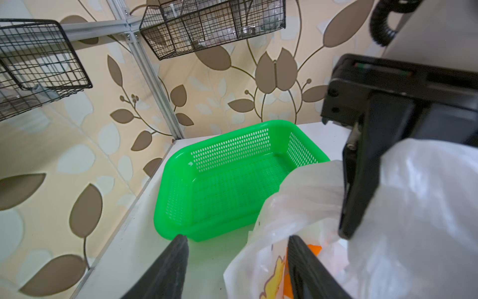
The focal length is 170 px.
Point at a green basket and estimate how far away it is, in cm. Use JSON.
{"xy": [223, 175], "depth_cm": 51.1}
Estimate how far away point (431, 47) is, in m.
0.088
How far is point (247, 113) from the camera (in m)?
0.707
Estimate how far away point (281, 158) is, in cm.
51.3
